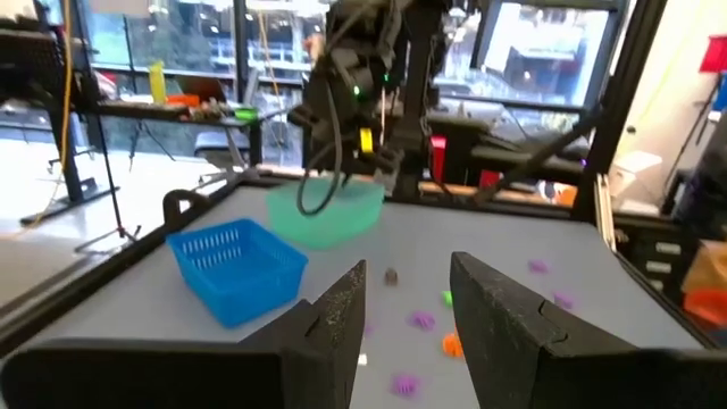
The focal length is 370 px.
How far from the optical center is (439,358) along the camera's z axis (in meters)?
0.376

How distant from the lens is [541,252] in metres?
0.618

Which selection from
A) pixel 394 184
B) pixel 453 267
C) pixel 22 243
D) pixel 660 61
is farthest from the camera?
pixel 660 61

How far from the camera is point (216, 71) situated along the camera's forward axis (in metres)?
3.250

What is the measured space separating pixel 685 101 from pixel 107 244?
13.491 ft

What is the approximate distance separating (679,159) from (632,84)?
3.025 meters

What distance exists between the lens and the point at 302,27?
314.5 cm

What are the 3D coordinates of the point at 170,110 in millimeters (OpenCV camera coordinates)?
(-1082, -539, 2020)

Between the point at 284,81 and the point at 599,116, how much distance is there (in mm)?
3006

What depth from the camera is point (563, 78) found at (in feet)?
10.758

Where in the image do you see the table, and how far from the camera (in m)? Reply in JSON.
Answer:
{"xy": [406, 278], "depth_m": 0.512}

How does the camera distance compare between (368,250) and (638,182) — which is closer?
(368,250)

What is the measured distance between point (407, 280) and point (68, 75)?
230.1 centimetres

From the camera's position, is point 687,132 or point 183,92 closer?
point 183,92

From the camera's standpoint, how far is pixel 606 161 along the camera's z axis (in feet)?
2.277

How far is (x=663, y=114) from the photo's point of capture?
281.5cm

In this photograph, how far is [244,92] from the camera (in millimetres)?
2908

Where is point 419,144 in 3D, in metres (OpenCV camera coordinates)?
(0.103, -0.123, 0.713)
